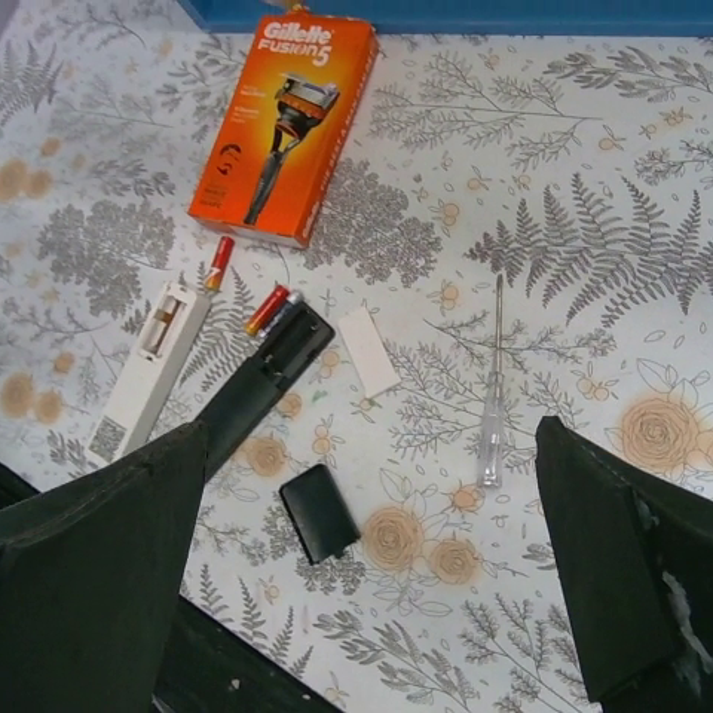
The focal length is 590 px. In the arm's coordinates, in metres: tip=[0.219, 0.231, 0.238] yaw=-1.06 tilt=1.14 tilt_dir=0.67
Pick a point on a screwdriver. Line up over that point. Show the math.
Screwdriver: at (490, 437)
Going straight down, the gripper lands at: (499, 477)
Gap right in the picture ≈ -0.005 m
Gap up in the picture ≈ 0.024 m
Picture right, in the arm's axes = (cos(yaw), sin(yaw)) = (cos(-1.06), sin(-1.06)) = (0.489, -0.872)
Picture up, in the arm's axes = (-sin(yaw), cos(yaw)) = (0.872, 0.489)
Move = gap right × picture right + gap up × picture up = -0.005 × (0.489, -0.872) + 0.024 × (0.872, 0.489) = (0.018, 0.016) m
Goal = tip + move = (0.219, 0.231) + (0.018, 0.016) = (0.237, 0.247) m
Distance to move = √(0.018² + 0.016²) = 0.024 m
Lined up already (within 0.02 m)? 0.024 ≥ 0.02, so no
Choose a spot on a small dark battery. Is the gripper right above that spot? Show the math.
Small dark battery: at (320, 513)
Going straight down, the gripper lands at: (499, 477)
Gap right in the picture ≈ -0.117 m
Gap up in the picture ≈ -0.022 m
Picture right, in the arm's axes = (cos(yaw), sin(yaw)) = (cos(-1.06), sin(-1.06)) = (0.489, -0.872)
Picture up, in the arm's axes = (-sin(yaw), cos(yaw)) = (0.872, 0.489)
Move = gap right × picture right + gap up × picture up = -0.117 × (0.489, -0.872) + (-0.022) × (0.872, 0.489) = (-0.076, 0.091) m
Goal = tip + move = (0.219, 0.231) + (-0.076, 0.091) = (0.143, 0.322) m
Distance to move = √((-0.076)² + 0.091²) = 0.119 m
Lined up (within 0.02 m)? 0.119 ≥ 0.02, so no
